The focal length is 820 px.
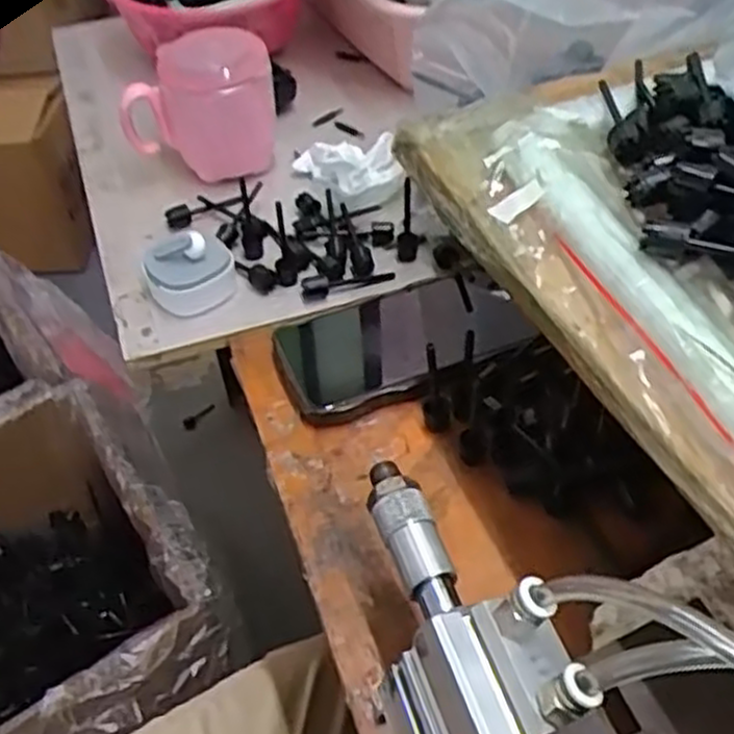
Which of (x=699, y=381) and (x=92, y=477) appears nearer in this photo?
(x=699, y=381)

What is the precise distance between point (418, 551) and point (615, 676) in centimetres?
9.6

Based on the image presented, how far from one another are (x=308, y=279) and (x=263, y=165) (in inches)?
5.95

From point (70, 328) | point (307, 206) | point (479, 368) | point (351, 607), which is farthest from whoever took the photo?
point (70, 328)

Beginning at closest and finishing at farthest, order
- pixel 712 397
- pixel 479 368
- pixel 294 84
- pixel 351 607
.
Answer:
pixel 712 397
pixel 351 607
pixel 479 368
pixel 294 84

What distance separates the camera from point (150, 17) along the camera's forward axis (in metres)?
0.673

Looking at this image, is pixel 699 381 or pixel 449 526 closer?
pixel 699 381

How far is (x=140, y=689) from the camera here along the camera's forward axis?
2.105 feet

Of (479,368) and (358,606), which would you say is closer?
(358,606)

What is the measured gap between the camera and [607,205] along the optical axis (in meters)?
0.342

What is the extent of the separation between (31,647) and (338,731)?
42.8 cm

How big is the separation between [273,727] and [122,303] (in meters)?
0.290

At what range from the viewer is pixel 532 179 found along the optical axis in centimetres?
35.6

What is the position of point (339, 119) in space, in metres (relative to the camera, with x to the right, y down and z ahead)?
(-0.022, -0.204, 0.672)

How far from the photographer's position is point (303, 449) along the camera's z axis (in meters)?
0.453

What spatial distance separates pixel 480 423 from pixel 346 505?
0.277 ft

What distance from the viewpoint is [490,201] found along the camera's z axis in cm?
36.5

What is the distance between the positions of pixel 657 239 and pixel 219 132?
374 mm

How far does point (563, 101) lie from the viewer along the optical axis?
40.3cm

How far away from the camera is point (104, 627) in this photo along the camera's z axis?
87.0 centimetres

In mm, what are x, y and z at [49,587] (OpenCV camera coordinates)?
(-333, 231, 861)

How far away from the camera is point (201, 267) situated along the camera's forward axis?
20.37 inches

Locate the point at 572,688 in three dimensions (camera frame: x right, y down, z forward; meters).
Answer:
(0.064, 0.100, 0.256)
